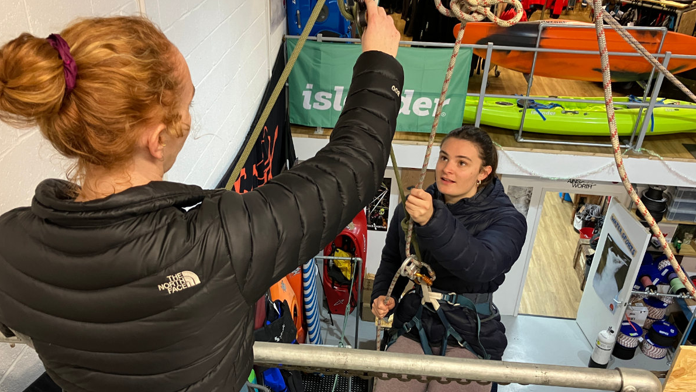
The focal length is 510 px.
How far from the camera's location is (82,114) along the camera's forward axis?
25.2 inches

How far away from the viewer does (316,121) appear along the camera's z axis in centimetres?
464

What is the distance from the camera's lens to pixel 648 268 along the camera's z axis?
5.00 metres

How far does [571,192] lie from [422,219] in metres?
4.11

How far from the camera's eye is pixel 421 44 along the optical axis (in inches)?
155

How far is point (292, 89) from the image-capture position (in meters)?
4.51

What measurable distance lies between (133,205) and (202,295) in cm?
15

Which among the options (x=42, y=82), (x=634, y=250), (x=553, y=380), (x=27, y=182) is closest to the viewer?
(x=42, y=82)

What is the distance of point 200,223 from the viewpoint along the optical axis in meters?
0.69

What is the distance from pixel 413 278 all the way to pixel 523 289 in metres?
4.96

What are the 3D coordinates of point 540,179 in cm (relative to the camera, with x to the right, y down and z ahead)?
(191, -17, 510)

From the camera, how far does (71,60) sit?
61 cm

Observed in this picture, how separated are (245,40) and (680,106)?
3.30 metres

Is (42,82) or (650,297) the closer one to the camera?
(42,82)

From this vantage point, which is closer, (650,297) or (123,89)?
(123,89)

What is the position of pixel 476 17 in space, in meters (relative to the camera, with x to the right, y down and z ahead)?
(0.30, -0.42, 1.21)

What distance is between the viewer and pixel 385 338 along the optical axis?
2017mm

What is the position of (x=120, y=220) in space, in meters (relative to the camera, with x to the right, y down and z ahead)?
(-0.30, 0.03, 0.67)

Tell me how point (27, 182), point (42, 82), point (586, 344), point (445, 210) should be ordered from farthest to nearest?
point (586, 344)
point (445, 210)
point (27, 182)
point (42, 82)

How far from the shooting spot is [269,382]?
3037 millimetres

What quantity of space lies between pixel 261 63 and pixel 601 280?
12.7 ft

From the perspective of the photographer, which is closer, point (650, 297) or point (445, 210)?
point (445, 210)

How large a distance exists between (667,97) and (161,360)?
21.8ft
